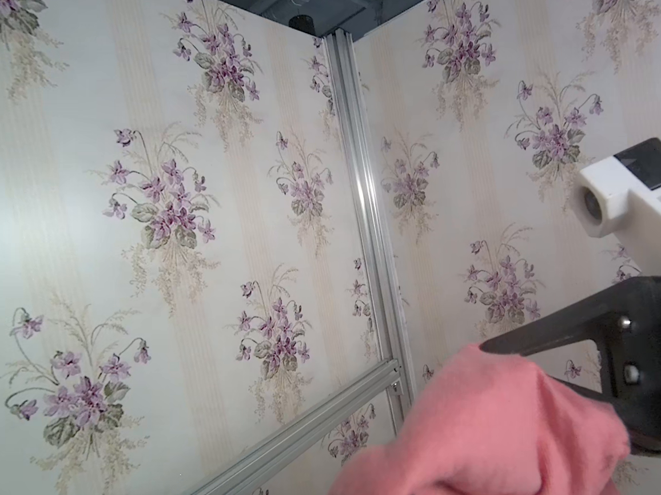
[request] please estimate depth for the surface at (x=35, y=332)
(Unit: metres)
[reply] 0.377 metres.
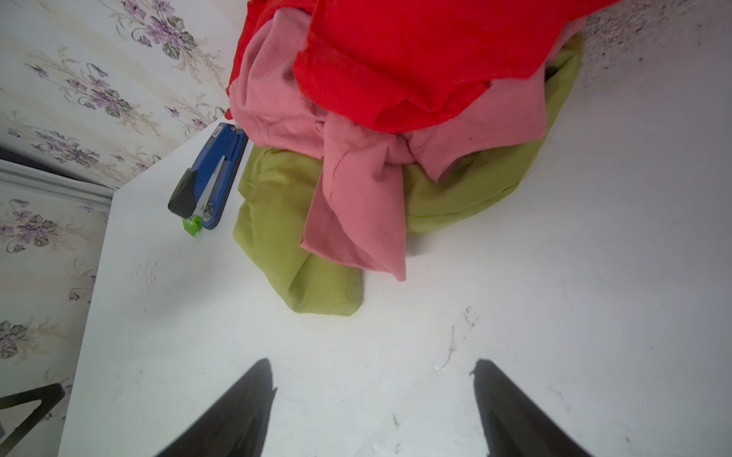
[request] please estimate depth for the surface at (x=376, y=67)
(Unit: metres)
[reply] 0.202 metres.
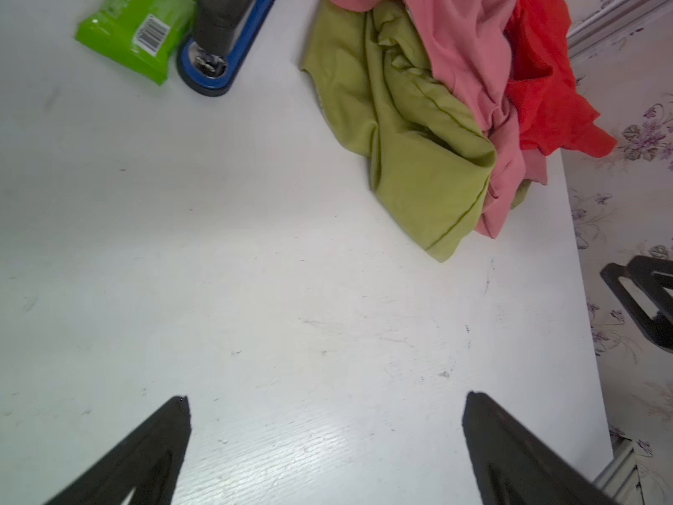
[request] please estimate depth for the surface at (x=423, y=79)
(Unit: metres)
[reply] 0.273 metres.
